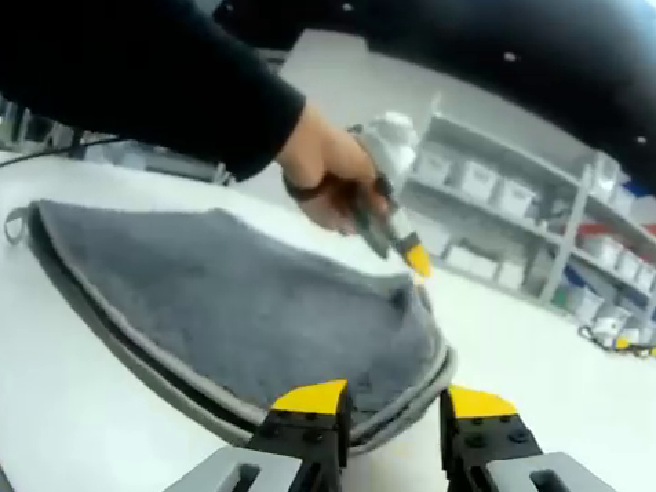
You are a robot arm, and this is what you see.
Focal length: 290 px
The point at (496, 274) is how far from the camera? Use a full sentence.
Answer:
The z-distance from the camera to the point at (496, 274) is 225.2 centimeters.
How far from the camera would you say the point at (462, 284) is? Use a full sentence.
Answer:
The point at (462, 284) has a depth from the camera of 82.0 centimeters.
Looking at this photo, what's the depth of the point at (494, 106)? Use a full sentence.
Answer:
The point at (494, 106) is at a depth of 242.2 centimeters.
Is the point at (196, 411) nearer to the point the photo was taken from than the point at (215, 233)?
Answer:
yes
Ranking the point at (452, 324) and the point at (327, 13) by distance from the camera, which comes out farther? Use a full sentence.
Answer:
Comparing the point at (327, 13) and the point at (452, 324), the more distant object is the point at (327, 13).
